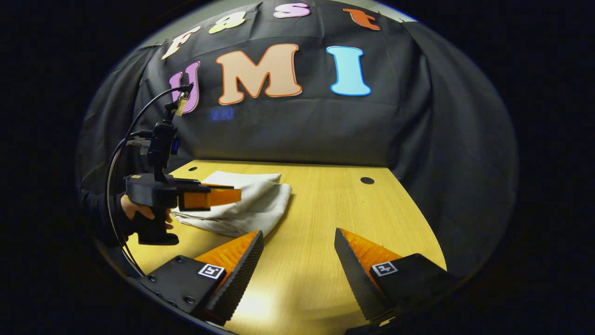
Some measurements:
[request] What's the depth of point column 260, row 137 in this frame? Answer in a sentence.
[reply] The camera is separated from point column 260, row 137 by 654 mm.
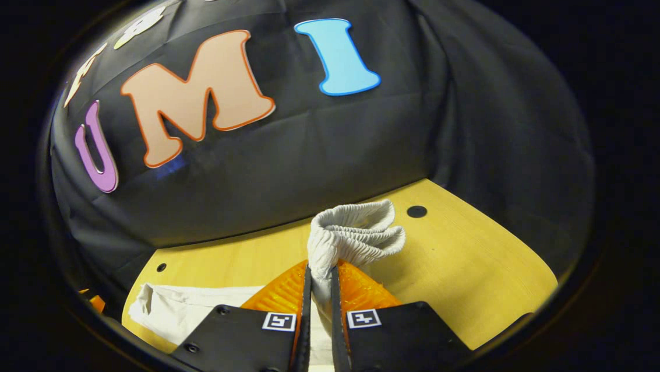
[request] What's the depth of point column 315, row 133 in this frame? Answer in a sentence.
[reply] The camera is separated from point column 315, row 133 by 364 mm.
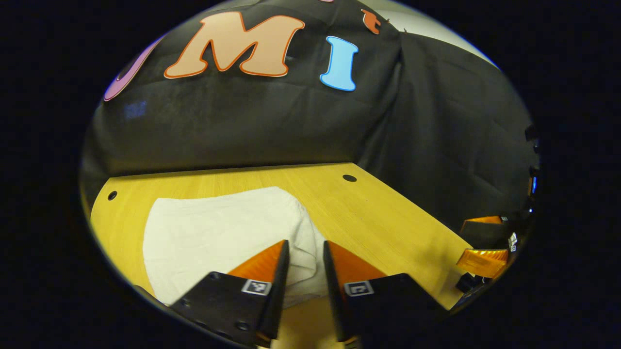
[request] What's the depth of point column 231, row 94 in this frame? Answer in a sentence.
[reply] The camera is separated from point column 231, row 94 by 302 mm.
